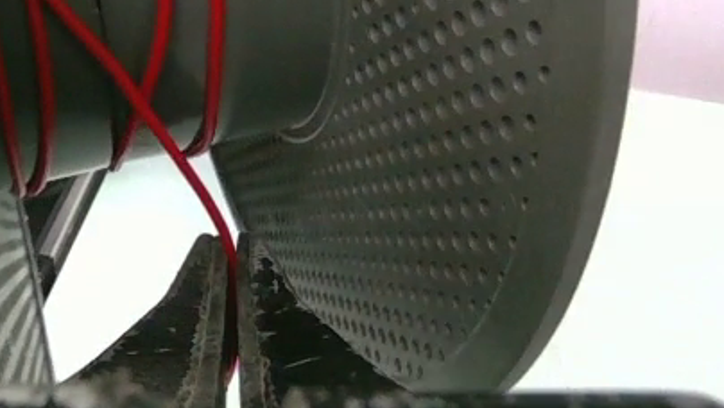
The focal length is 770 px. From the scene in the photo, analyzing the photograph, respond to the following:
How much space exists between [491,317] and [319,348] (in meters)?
0.028

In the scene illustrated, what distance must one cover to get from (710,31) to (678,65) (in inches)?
1.61

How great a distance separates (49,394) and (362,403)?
0.014 meters

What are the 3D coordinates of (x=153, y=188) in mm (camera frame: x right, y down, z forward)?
(-146, -10, 522)

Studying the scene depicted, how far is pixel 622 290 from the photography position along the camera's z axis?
533 millimetres

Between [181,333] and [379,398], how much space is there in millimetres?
61

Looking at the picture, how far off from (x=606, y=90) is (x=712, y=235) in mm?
556

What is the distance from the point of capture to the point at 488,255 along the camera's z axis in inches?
4.13

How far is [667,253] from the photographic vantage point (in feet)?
1.863

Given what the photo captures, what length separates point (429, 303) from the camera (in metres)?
0.124

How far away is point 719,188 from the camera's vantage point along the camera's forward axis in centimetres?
63.0

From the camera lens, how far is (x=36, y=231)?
478 mm

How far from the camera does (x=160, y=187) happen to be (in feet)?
1.723

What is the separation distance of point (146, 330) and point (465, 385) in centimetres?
5.3

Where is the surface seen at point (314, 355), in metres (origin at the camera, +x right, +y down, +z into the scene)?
(-0.006, 0.017, 0.089)

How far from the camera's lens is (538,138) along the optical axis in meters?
0.089

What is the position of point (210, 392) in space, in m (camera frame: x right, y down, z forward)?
(-0.015, 0.019, 0.077)

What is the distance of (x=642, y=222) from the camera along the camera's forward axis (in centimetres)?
58.6
